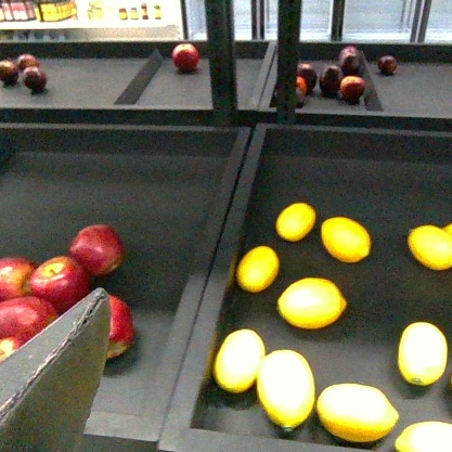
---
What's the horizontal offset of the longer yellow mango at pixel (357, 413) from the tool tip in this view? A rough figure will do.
right: 101 millimetres
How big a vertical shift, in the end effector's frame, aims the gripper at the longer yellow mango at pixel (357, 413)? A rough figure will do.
down: 336 millimetres
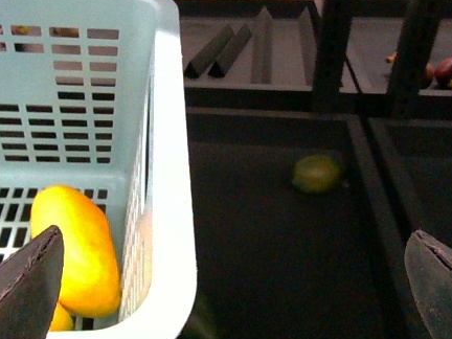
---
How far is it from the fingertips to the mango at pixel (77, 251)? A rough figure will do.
approximately 225 millimetres
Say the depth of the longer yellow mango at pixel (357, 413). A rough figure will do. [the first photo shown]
approximately 446 millimetres
